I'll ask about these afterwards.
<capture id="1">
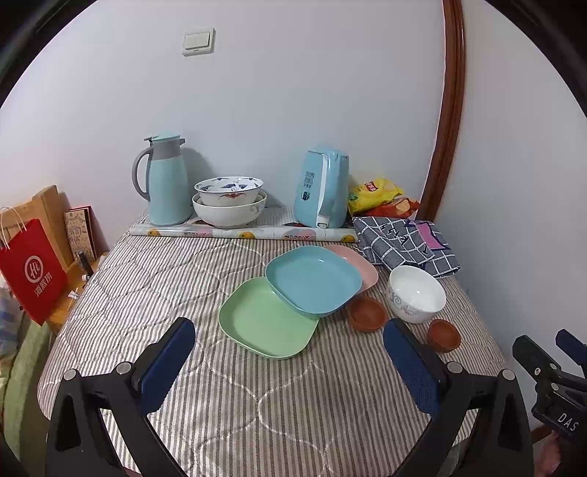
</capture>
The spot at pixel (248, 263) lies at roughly 46.2 cm from the camera.
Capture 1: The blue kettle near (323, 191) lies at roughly 49.9 cm from the camera.
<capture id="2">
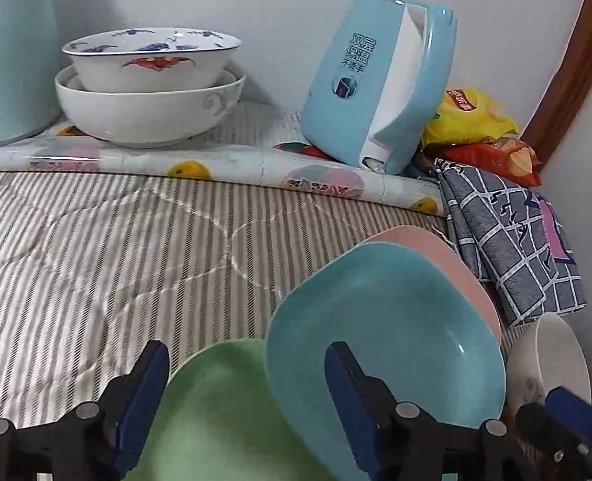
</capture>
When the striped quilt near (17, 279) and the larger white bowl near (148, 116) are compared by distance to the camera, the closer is the striped quilt.
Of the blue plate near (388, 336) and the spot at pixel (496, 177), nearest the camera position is the blue plate near (388, 336).
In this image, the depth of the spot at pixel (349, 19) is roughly 27.8 cm.
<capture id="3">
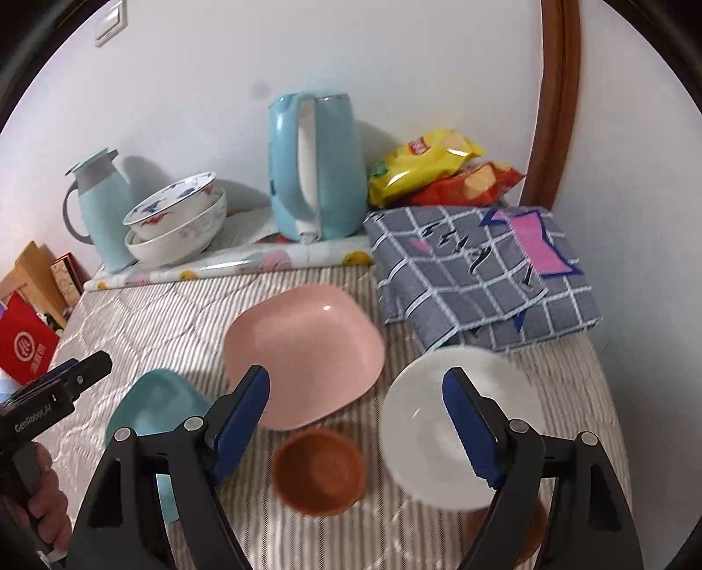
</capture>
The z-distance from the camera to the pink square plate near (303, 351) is 26.8 cm.
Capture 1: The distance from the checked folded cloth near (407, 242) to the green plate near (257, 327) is 41.3 cm.
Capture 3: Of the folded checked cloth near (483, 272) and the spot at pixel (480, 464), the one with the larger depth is the folded checked cloth near (483, 272).
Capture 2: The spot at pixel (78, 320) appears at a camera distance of 16.6 cm.
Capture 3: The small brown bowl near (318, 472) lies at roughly 18.4 cm from the camera.
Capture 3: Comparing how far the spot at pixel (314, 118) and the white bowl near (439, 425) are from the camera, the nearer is the white bowl near (439, 425).
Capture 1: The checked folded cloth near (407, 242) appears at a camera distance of 51.0 cm.
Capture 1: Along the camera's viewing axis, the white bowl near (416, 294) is 39.1 cm out.
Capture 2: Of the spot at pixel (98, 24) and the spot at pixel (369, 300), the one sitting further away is the spot at pixel (98, 24).
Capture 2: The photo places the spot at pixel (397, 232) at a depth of 27.1 cm.
